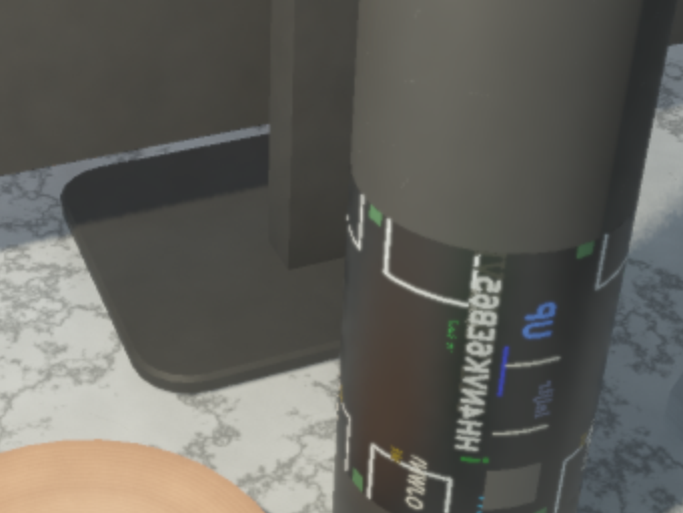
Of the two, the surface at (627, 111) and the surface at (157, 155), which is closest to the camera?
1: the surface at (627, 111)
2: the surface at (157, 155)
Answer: 1: the surface at (627, 111)
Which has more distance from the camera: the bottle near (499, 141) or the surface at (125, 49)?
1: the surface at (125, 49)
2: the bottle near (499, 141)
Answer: 1: the surface at (125, 49)
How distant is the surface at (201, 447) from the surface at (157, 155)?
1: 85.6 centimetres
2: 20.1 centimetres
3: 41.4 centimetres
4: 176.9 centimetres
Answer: 2: 20.1 centimetres
